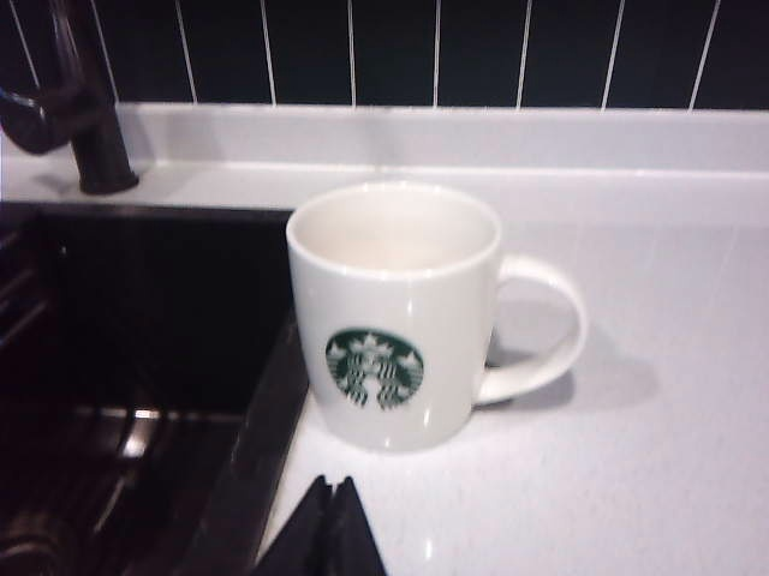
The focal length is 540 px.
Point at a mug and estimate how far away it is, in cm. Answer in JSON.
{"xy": [428, 309], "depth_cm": 19.2}
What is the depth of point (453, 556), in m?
0.194
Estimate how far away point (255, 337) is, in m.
0.480
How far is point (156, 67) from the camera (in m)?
0.525
